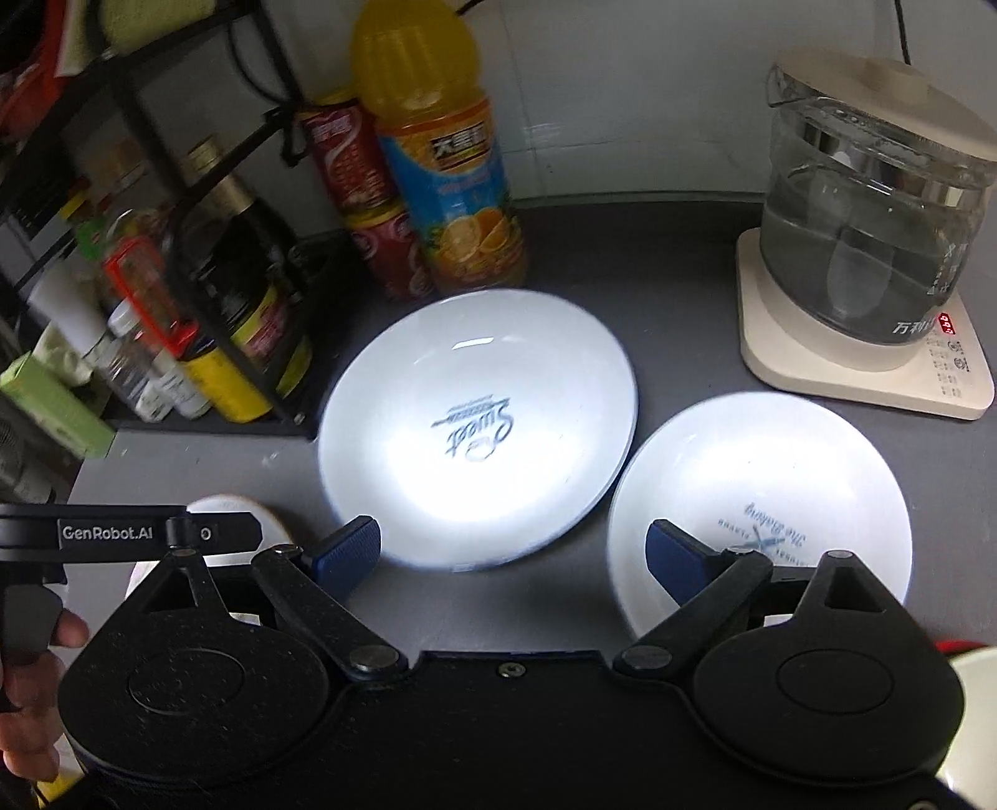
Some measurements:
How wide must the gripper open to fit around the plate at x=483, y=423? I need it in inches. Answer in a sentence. The plate at x=483, y=423 is approximately 8 in in width.
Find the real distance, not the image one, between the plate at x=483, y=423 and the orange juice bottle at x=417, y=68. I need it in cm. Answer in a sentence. The distance separating the plate at x=483, y=423 and the orange juice bottle at x=417, y=68 is roughly 23 cm.
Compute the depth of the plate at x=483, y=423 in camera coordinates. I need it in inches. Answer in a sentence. In camera coordinates, the plate at x=483, y=423 has a depth of 12 in.
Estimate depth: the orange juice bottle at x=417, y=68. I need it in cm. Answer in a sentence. From the viewpoint of this photo, the orange juice bottle at x=417, y=68 is 21 cm away.
